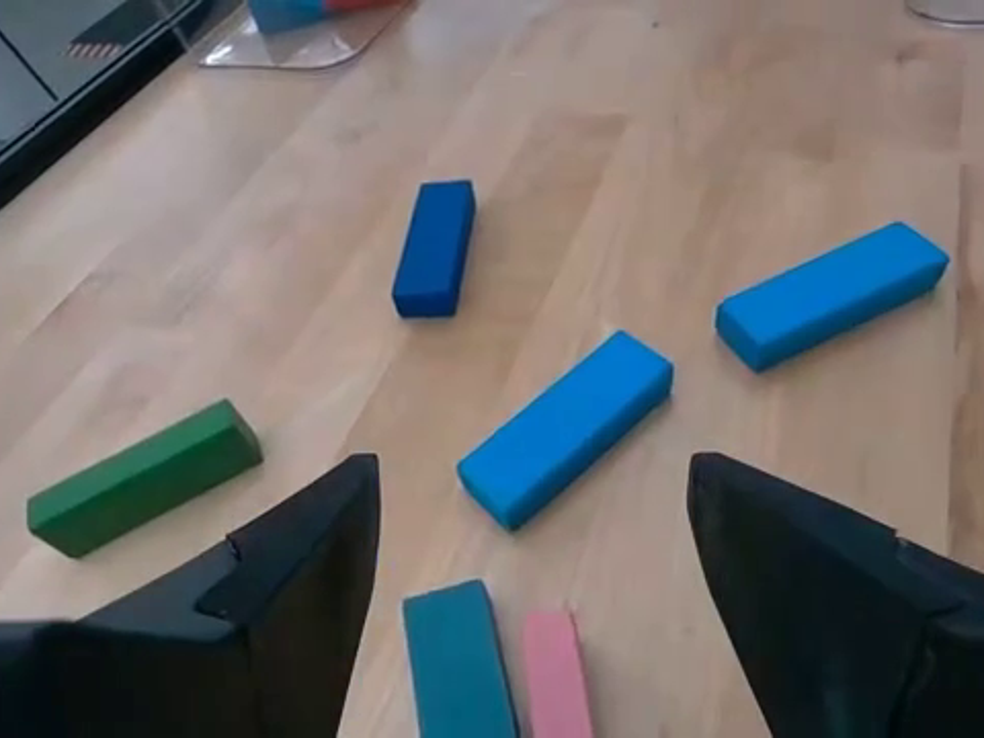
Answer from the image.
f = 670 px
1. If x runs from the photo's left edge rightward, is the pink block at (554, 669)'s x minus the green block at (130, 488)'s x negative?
no
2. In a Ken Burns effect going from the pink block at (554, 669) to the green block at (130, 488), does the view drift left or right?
left
